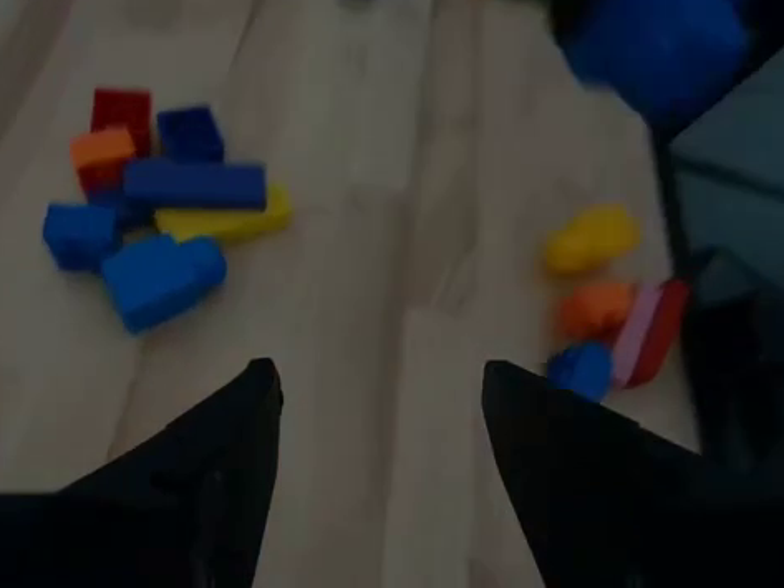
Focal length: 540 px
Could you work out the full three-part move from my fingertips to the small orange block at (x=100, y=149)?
Left by 13.9 centimetres / up by 3.1 centimetres / forward by 19.9 centimetres.
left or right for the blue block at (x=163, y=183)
Left.
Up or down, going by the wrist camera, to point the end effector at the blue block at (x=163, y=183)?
Up.
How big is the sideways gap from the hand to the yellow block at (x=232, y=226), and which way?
Left by 7.1 centimetres.
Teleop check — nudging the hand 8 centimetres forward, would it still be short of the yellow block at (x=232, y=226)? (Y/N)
Y.
